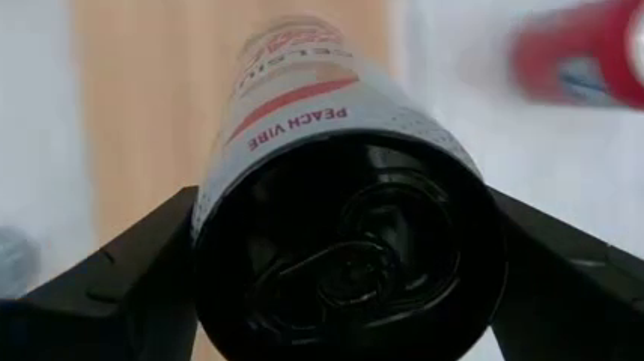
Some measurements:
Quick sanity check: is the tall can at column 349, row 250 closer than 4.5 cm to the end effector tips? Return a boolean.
True
